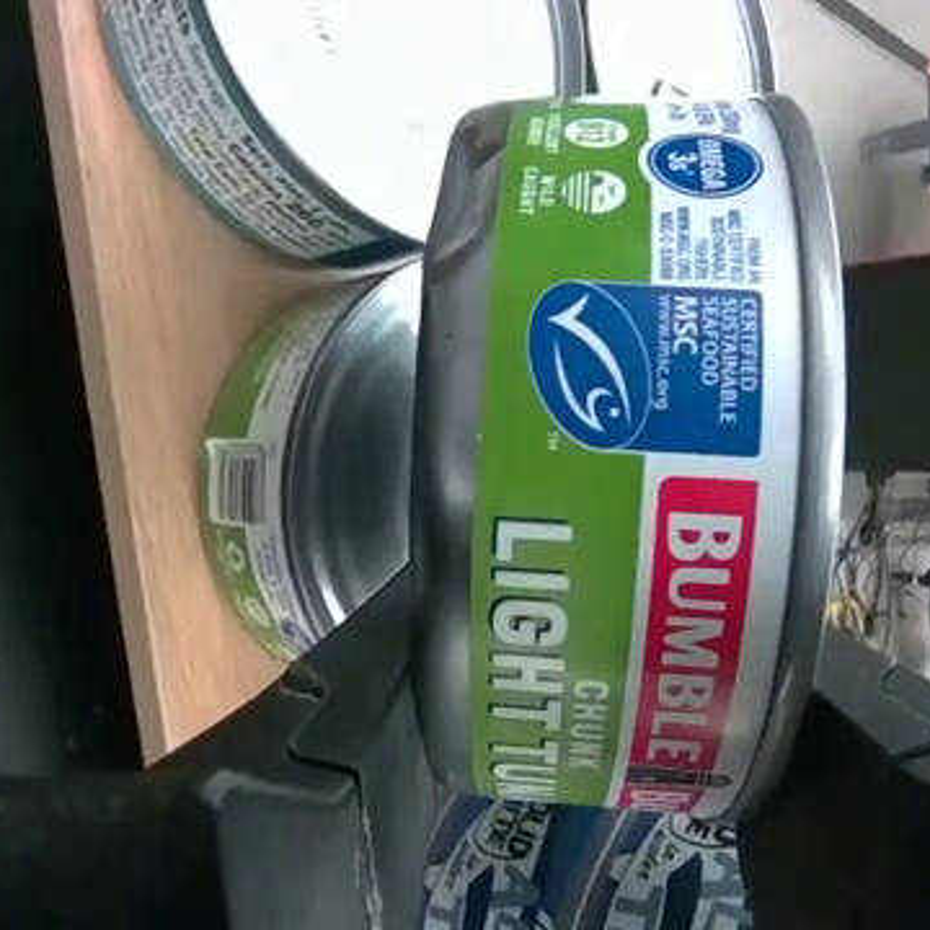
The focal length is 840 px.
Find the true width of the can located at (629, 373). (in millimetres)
34
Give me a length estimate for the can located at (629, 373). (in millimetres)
67
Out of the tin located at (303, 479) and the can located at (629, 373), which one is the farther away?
tin
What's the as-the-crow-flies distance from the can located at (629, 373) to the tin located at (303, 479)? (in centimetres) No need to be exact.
8
